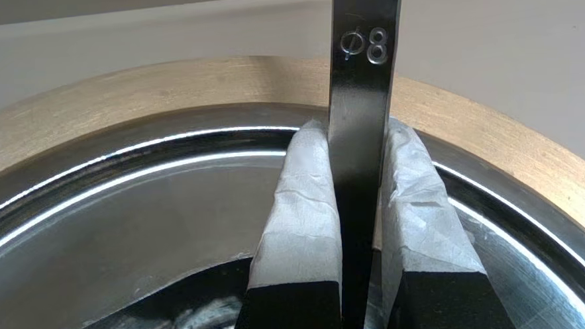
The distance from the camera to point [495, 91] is 7.8 inches.
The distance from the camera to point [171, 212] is 5.7 inches.
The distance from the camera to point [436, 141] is 6.4 inches.
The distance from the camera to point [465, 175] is 6.1 inches.
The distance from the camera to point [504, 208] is 5.8 inches.
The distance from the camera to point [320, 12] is 8.7 inches.
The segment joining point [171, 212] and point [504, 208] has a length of 4.5 inches.
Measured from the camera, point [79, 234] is 5.5 inches away.
